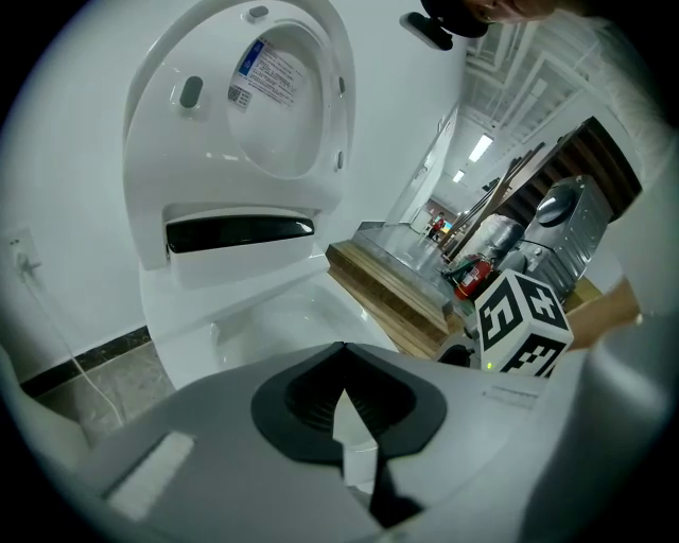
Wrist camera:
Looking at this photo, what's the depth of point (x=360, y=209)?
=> It's about 111.5 cm away.
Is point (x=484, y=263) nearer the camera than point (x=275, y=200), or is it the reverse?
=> Point (x=275, y=200) is the nearer one.
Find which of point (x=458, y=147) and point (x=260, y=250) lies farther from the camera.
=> Point (x=458, y=147), it's more distant.
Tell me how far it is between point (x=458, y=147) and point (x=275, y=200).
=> About 388.5 cm apart.
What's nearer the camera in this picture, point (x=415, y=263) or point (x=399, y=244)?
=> Looks like point (x=415, y=263).
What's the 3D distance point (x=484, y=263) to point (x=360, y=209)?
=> Looks like 112.8 cm.
